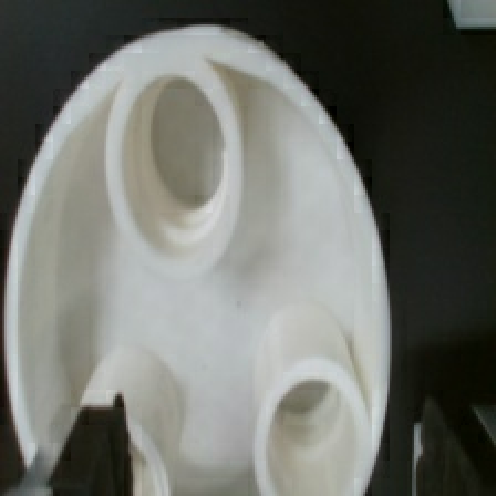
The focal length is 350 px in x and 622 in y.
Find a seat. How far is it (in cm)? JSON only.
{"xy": [222, 288], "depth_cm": 11.6}
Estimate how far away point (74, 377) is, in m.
0.117
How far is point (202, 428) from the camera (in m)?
0.124
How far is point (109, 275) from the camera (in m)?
0.115
